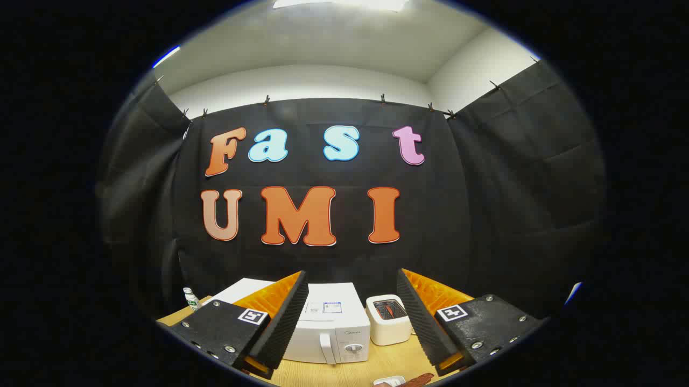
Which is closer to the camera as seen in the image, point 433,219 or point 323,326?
point 323,326

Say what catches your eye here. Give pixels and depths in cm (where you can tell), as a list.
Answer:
- vertical white door handle [324, 348]
- pale wooden table [350, 371]
- round control knob [353, 348]
- small white square container [391, 380]
- green cap [191, 299]
- white box-shaped microwave [331, 328]: 24.8 cm

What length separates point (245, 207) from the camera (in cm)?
73.5

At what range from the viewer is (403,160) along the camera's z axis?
0.866m

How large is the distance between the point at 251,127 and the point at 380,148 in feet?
2.427

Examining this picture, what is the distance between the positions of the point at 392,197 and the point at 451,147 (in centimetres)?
58.0

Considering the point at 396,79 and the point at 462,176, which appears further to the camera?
the point at 396,79

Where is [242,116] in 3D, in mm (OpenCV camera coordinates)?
(-665, -599, 821)

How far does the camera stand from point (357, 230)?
772 millimetres

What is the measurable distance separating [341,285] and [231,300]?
0.331 meters

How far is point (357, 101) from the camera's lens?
3.015ft

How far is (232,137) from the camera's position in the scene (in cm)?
79.0

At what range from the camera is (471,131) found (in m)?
0.850

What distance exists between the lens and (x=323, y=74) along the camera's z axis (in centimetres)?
146.2

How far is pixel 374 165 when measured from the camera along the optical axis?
2.748ft

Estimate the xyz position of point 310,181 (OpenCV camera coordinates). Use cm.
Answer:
(-17.9, -10.1, 78.8)

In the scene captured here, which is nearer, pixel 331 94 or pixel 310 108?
pixel 310 108

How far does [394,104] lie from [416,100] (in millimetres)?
930
